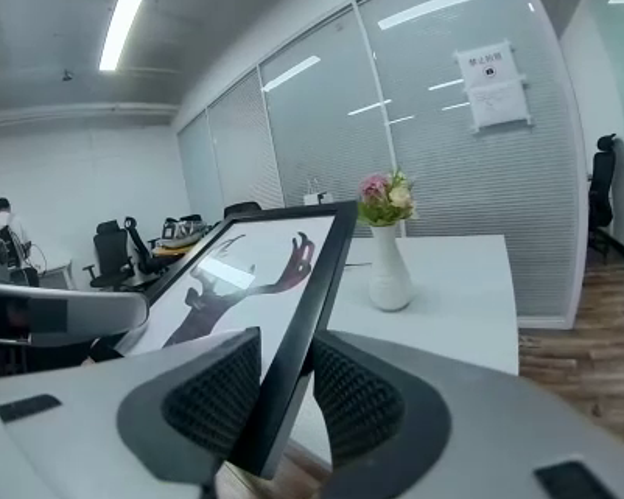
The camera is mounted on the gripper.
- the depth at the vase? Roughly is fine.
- 53 cm.
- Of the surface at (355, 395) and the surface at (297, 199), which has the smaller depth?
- The surface at (355, 395).
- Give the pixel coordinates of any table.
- (455, 288)
